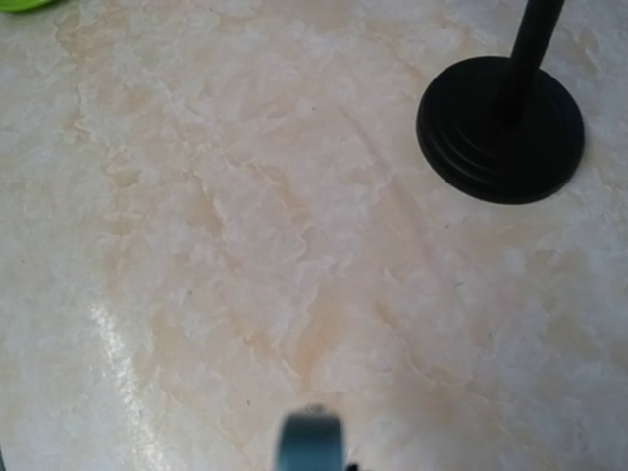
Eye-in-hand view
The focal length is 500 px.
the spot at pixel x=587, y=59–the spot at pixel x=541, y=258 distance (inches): 6.8
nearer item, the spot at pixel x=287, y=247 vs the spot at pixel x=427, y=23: spot at pixel x=287, y=247
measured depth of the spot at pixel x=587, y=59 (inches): 13.3
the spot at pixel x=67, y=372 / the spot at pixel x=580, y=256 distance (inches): 12.7
